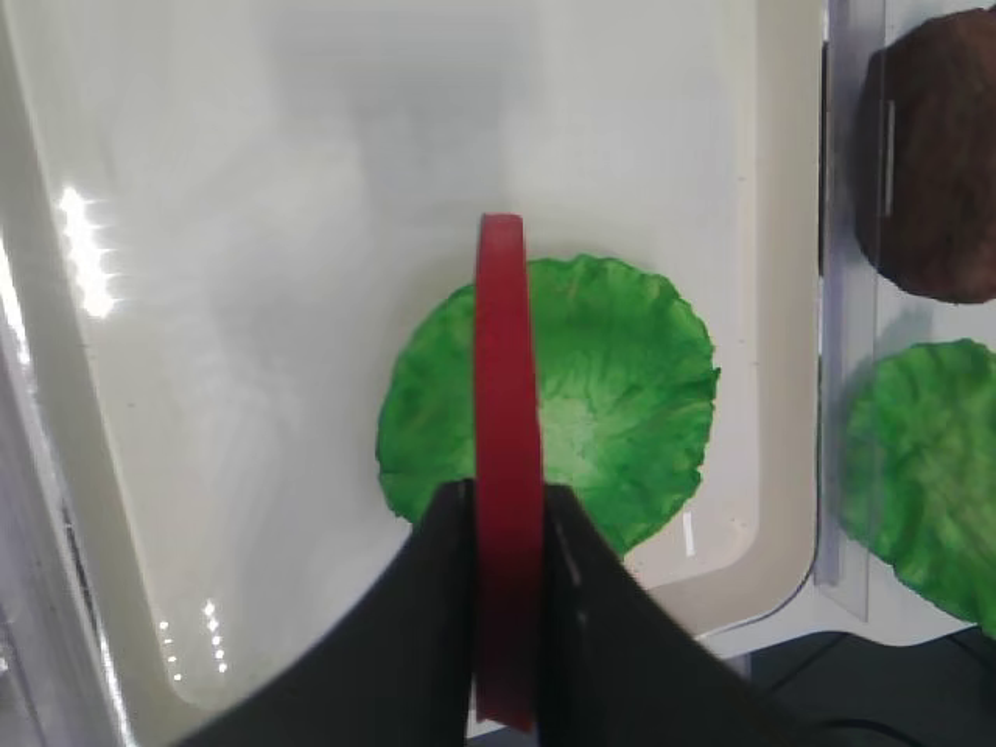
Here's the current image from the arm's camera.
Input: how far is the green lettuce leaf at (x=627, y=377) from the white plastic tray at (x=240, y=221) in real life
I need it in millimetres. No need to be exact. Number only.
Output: 135
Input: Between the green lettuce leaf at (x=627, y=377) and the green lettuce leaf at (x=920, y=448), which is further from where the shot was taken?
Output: green lettuce leaf at (x=920, y=448)
